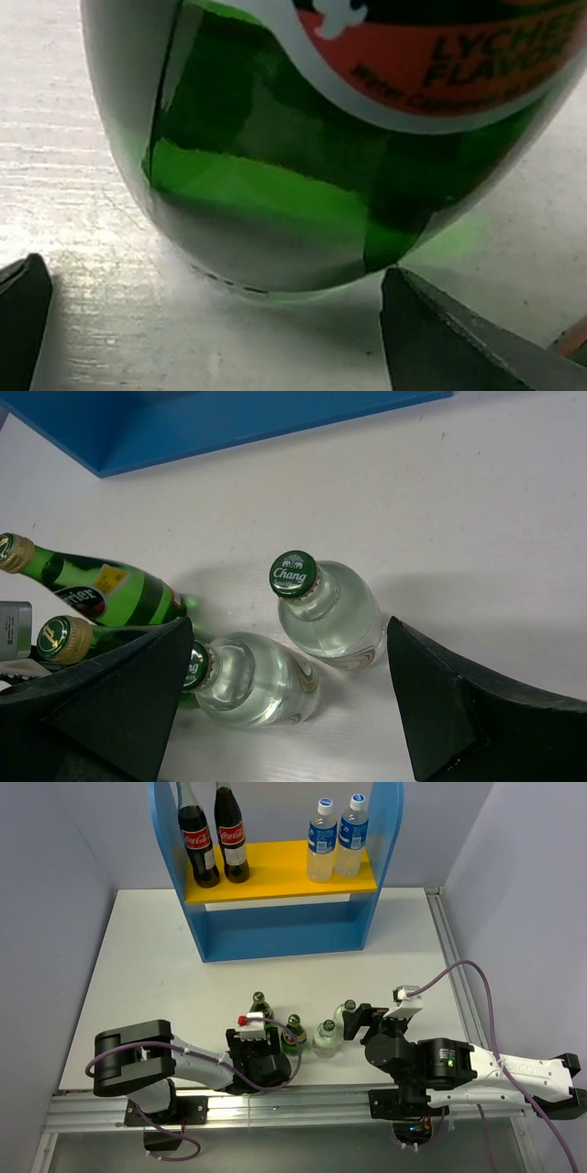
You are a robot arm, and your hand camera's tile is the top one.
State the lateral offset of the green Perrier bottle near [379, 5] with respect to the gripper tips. right: 0.020 metres
